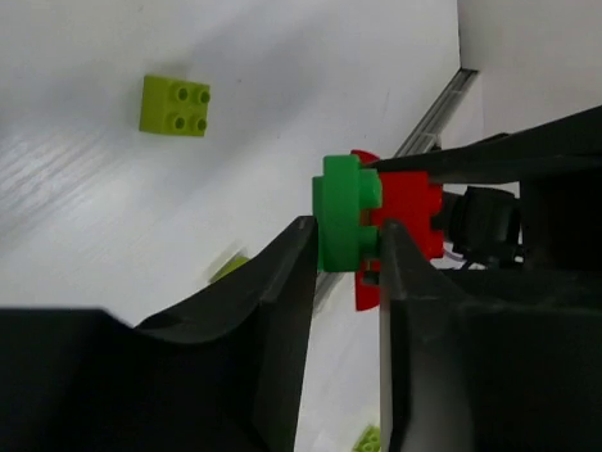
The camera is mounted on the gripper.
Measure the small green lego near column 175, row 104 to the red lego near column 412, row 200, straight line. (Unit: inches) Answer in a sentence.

The real-world distance between the small green lego near column 175, row 104 and the red lego near column 412, row 200 is approximately 6.7 inches.

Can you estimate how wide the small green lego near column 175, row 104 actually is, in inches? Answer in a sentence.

The small green lego near column 175, row 104 has a width of 1.4 inches.

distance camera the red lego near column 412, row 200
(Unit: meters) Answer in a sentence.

The estimated depth of the red lego near column 412, row 200 from the camera is 0.165 meters.

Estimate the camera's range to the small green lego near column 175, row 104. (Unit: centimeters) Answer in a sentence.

The estimated depth of the small green lego near column 175, row 104 from the camera is 27.7 centimeters.

